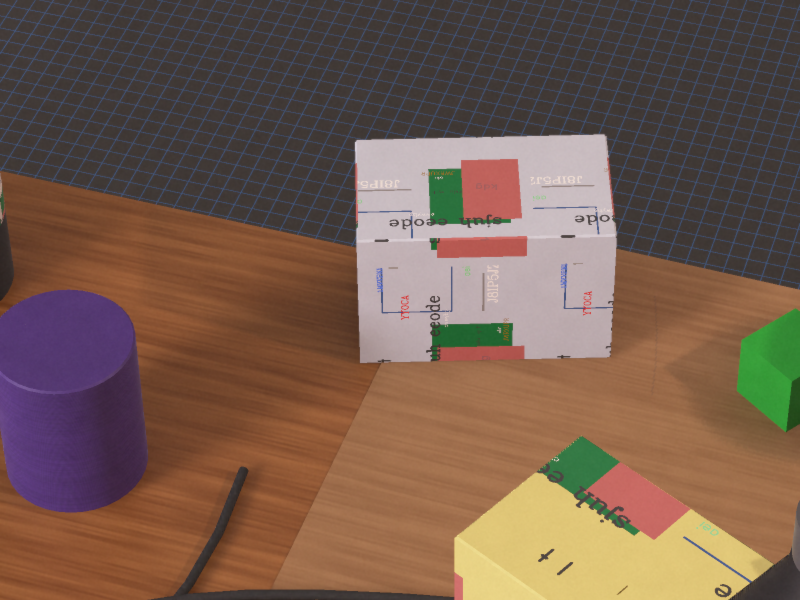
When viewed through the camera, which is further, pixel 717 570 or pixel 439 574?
pixel 439 574

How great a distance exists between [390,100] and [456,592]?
167.1 cm

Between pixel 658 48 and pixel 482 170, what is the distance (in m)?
1.488

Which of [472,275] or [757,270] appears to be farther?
[757,270]

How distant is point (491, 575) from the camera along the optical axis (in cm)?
104.1

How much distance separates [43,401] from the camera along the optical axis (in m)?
1.209

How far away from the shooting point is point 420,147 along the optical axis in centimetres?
130.7

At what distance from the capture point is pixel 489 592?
1.048 m

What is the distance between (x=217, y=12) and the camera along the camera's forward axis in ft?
9.203

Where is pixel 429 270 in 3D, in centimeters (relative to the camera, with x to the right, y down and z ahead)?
(1.3, -1.3, 127.7)

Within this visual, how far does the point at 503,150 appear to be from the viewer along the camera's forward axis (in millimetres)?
1305

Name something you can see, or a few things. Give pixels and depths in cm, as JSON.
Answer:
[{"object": "box", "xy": [484, 248], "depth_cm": 126.9}, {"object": "block", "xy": [773, 370], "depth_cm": 127.0}]

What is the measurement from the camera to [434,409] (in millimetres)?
1296

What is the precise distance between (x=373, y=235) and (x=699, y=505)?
7.09 inches

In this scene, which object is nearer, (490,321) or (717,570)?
(717,570)

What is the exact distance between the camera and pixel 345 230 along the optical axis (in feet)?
8.486

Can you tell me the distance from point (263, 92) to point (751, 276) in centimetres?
49.5

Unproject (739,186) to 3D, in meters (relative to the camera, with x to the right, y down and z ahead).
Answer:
(0.301, -0.101, 2.621)
